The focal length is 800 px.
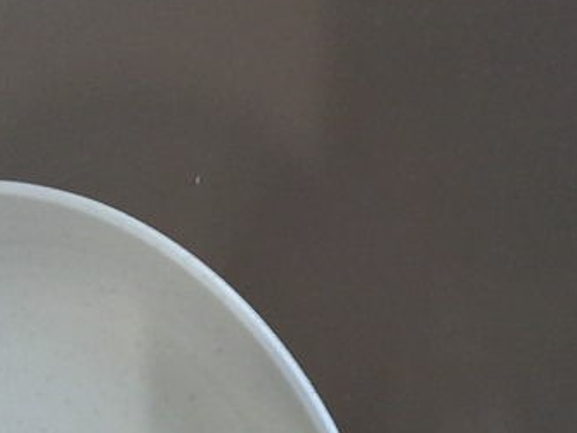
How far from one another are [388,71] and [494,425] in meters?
0.103

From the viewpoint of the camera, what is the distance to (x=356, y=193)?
233mm

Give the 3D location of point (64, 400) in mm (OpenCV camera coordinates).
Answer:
(-54, 45, 197)

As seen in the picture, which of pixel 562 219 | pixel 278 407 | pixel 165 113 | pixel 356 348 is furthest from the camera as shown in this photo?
pixel 165 113

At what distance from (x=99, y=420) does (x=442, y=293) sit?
96 millimetres

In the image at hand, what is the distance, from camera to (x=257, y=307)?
24.6 centimetres

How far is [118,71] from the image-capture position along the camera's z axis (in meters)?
0.273

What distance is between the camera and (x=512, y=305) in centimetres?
21.1

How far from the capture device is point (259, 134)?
0.248 metres

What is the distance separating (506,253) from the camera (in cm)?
21.2

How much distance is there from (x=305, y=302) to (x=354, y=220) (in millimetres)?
29

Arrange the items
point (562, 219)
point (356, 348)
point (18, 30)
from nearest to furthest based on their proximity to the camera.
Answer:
point (562, 219) → point (356, 348) → point (18, 30)

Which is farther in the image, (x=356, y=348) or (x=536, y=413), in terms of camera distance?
(x=356, y=348)

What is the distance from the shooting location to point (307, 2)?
24.2 cm

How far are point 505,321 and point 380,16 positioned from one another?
0.093 meters

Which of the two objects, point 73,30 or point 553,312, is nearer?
point 553,312

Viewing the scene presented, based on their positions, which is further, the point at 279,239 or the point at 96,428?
the point at 279,239

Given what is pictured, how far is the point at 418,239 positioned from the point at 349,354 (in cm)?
3.9

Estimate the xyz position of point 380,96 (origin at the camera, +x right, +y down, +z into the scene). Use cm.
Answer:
(2.6, -3.5, 23.0)

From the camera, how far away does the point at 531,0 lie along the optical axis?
21.2cm

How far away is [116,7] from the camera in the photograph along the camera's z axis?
0.898ft

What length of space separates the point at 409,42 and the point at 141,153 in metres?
0.097

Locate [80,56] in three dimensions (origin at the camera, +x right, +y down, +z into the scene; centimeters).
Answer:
(-7.1, -5.5, 28.0)
